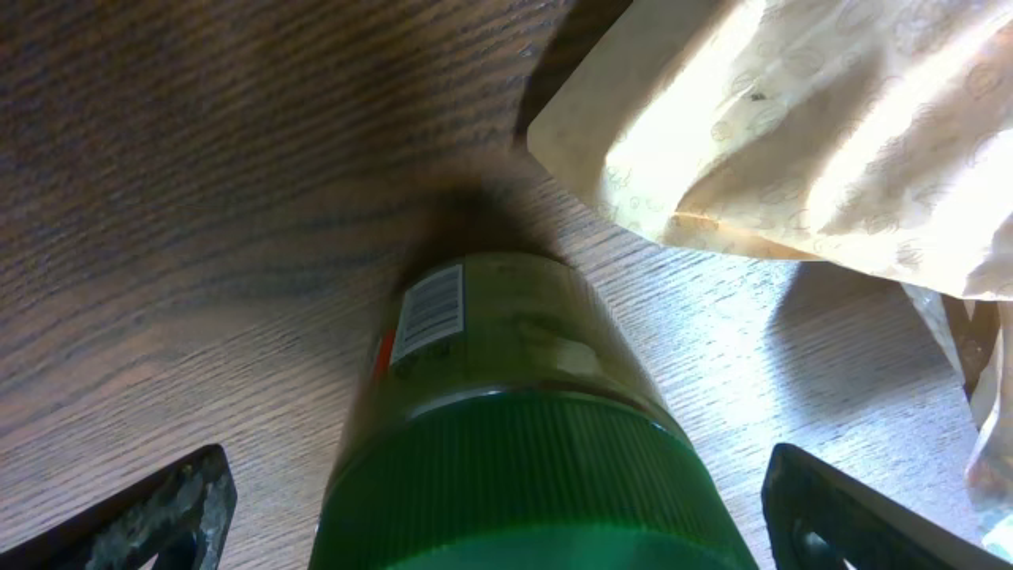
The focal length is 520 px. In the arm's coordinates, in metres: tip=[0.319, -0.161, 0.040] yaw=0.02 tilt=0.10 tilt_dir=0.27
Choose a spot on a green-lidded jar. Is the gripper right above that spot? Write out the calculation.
Green-lidded jar: pixel (518, 461)
Where the gripper would land: (484, 339)
Offset right in the image: about -0.001 m
Offset up in the image: about 0.024 m, after correcting for the viewing angle (in raw pixels, the point is below the landing spot)
Image right, in the arm's axes = (cos(yaw), sin(yaw)) = (cos(0.02), sin(0.02)) = (1.000, 0.020)
Image up, in the arm's axes = (-sin(yaw), cos(yaw)) = (-0.020, 1.000)
Move = offset right * image right + offset up * image up = -0.001 * (1.000, 0.020) + 0.024 * (-0.020, 1.000) = (-0.001, 0.024) m
Target = tip + move = (0.319, -0.161) + (-0.001, 0.024) = (0.318, -0.137) m
Distance to move = sqrt((-0.001)^2 + 0.024^2) = 0.024 m
Lined up (within 0.02 m)? 0.024 >= 0.02, so no
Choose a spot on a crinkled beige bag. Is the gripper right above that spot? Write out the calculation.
Crinkled beige bag: pixel (765, 127)
Where the gripper would land: (484, 339)
Offset right in the image: about 0.052 m
Offset up in the image: about 0.059 m
Image right, in the arm's axes = (cos(yaw), sin(yaw)) = (cos(0.02), sin(0.02)) = (1.000, 0.020)
Image up, in the arm's axes = (-sin(yaw), cos(yaw)) = (-0.020, 1.000)
Move = offset right * image right + offset up * image up = 0.052 * (1.000, 0.020) + 0.059 * (-0.020, 1.000) = (0.051, 0.060) m
Target = tip + move = (0.319, -0.161) + (0.051, 0.060) = (0.370, -0.101) m
Distance to move = sqrt(0.051^2 + 0.060^2) = 0.079 m
Lined up (within 0.02 m)? 0.079 >= 0.02, so no
